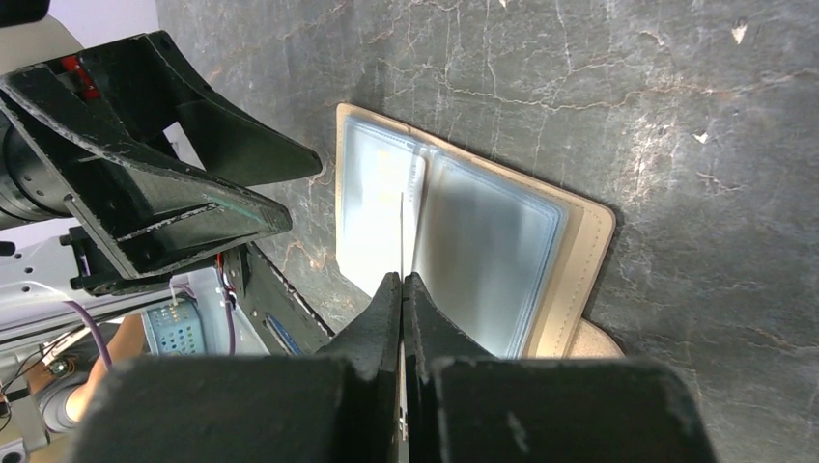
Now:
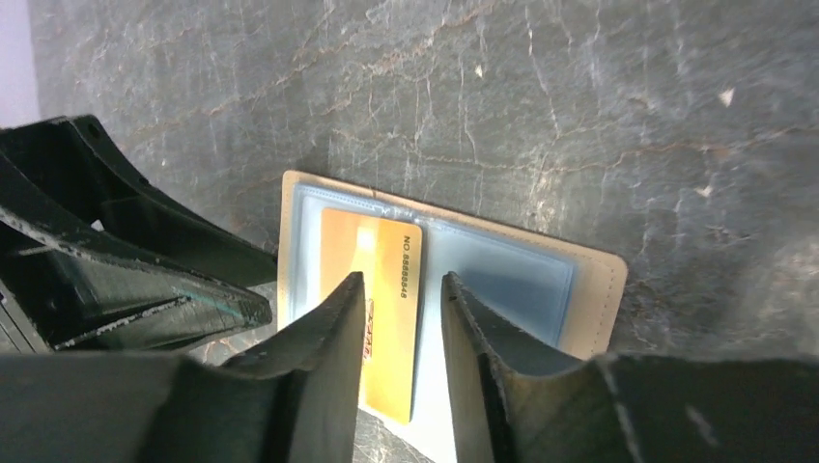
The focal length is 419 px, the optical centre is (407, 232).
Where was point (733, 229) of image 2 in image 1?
[724, 178]
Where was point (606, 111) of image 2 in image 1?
[616, 46]
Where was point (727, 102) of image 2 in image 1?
[738, 40]
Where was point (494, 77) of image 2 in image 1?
[517, 7]
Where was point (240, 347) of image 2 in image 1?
[310, 251]
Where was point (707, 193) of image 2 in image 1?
[704, 139]
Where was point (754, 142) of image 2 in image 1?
[760, 86]
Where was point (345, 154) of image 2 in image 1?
[388, 83]
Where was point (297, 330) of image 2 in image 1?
on the gripper
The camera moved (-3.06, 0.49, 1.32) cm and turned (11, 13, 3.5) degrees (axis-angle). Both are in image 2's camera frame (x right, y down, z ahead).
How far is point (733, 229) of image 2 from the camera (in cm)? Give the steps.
In image 1: (724, 178)
Lens distortion: small
Corrected for the turn = (724, 178) rotated by (-11, -13, -3.5) degrees = (591, 247)
Disparity in x = 591 - 733 = -142 px
Pixels from centre = 591 - 407 = 184 px
Depth = (focal length × move right - pixels from centre × move ahead) / disparity = (419 × (-3.06) - 184 × 1.32) / (-142) = (-1282.14 - 242.88) / (-142) = -1525.02 / (-142) = 10.7 cm
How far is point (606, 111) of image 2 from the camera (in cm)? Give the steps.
In image 1: (616, 46)
Lens distortion: small
Corrected for the turn = (616, 46) rotated by (-11, -13, -3.5) degrees = (491, 138)
Disparity in x = 491 - 606 = -115 px
Pixels from centre = 491 - 407 = 84 px
Depth = (focal length × move right - pixels from centre × move ahead) / disparity = (419 × (-3.06) - 84 × 1.32) / (-115) = (-1282.14 - 110.88) / (-115) = -1393.02 / (-115) = 12.1 cm
